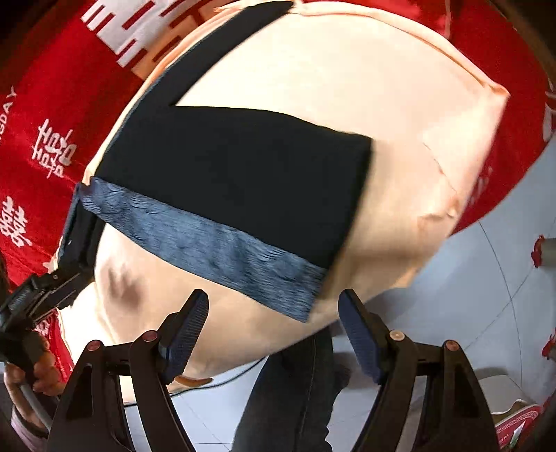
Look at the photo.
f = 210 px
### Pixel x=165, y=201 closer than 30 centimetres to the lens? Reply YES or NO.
YES

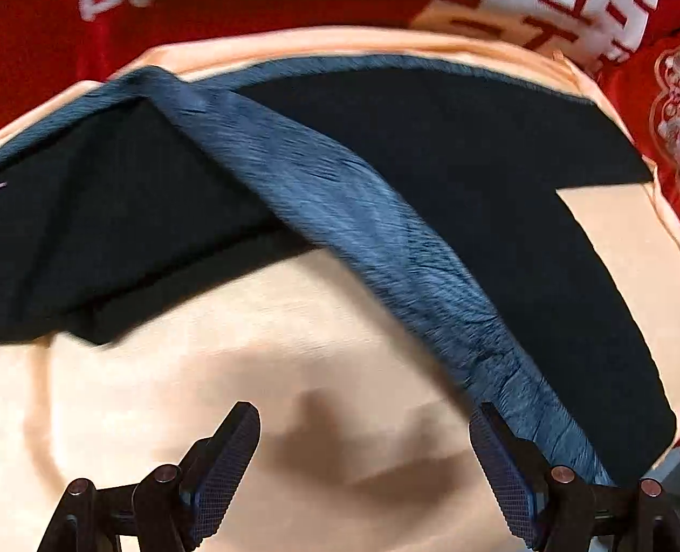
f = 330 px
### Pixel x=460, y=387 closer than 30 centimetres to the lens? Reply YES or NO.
YES

